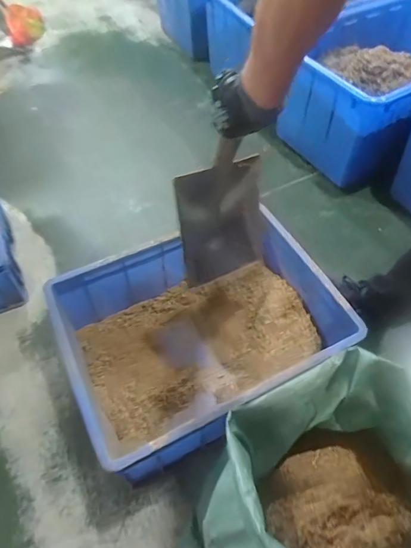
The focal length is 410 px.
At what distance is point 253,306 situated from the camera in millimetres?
1003

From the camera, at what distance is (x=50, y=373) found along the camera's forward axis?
101.8 centimetres

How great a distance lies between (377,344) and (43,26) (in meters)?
2.142

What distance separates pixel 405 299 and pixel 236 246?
33.6 centimetres

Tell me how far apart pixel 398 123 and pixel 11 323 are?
1.192 meters

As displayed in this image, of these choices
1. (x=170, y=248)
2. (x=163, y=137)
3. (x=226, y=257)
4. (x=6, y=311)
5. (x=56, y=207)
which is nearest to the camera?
(x=226, y=257)

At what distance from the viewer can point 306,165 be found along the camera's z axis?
141.7 cm

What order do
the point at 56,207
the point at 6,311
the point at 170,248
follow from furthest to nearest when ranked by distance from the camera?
the point at 56,207
the point at 6,311
the point at 170,248

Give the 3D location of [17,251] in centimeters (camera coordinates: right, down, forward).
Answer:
(-52.2, -6.4, 115.1)

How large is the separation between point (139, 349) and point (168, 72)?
4.235ft

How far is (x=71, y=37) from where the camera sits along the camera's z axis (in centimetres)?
194.7

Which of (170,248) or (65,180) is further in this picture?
(65,180)

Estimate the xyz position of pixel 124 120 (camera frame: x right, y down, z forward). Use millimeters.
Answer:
(-299, -570, 1532)

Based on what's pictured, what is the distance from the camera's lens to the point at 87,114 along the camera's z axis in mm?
1529

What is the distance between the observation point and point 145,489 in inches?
33.85

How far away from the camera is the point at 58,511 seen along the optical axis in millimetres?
827

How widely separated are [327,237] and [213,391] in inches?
23.24

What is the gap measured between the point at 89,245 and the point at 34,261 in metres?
0.194

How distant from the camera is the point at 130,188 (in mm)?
1366

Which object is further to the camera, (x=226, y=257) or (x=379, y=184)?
(x=379, y=184)

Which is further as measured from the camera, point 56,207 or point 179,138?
point 179,138

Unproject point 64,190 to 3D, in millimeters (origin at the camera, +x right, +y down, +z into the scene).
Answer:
(-450, -265, 1323)

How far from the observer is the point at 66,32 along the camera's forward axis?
6.455 feet
